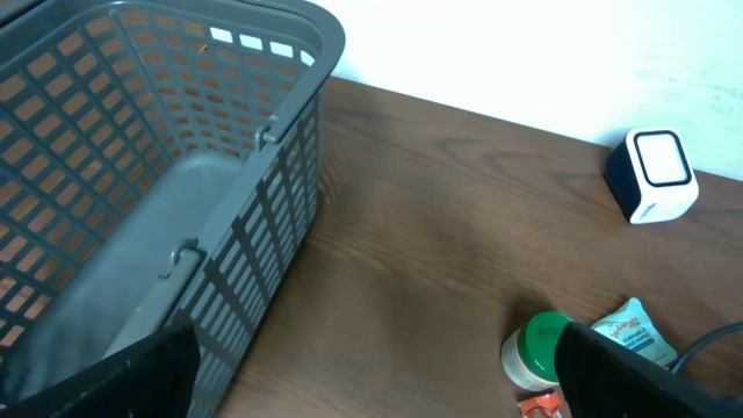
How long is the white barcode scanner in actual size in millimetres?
141
